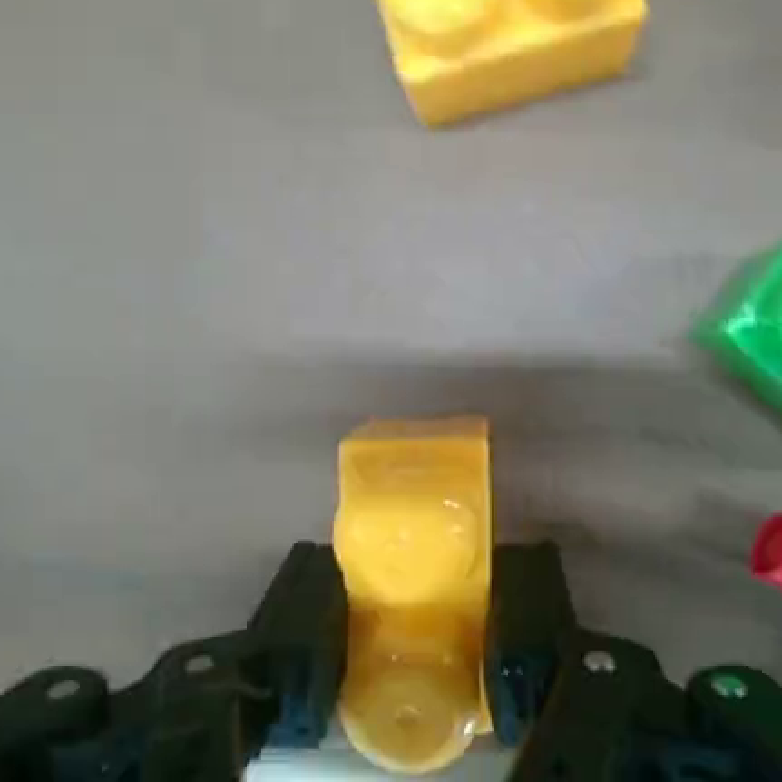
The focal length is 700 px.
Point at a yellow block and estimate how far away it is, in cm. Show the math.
Position in the image: (414, 518)
Endpoints: (349, 596), (487, 596)
Span in pixels = 487 - 349 = 138 px
True span ~ 2.4 cm
Distance = focal length * true span / span in pixels = 700 * 2.4 / 138 = 12.2 cm
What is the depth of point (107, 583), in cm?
21.8
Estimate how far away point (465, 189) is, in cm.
21.1
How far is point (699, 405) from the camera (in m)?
0.206
